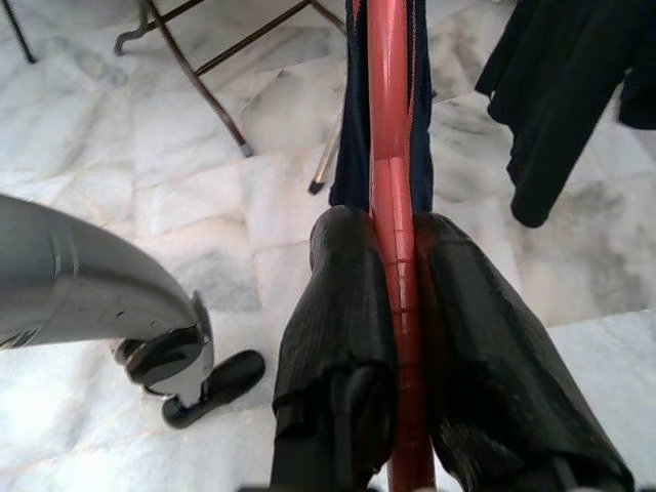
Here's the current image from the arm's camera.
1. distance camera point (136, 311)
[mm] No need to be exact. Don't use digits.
three hundred twenty-nine millimetres
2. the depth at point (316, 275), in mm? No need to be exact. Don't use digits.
seventy millimetres
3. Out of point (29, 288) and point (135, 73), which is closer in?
point (29, 288)
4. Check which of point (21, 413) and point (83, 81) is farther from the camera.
point (83, 81)
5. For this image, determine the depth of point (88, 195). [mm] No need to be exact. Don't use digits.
nine hundred sixty-six millimetres
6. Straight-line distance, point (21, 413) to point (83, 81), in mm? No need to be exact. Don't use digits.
nine hundred eighteen millimetres
